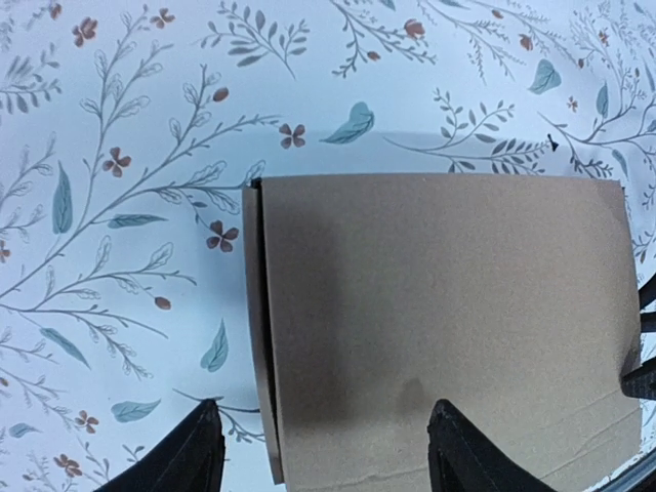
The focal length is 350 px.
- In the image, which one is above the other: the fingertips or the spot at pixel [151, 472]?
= the fingertips
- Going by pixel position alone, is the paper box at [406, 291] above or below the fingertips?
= above
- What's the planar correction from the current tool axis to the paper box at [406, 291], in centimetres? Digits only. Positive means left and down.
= [-2.4, -2.9]
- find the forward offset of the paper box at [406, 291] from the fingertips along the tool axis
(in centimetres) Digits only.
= 2.5
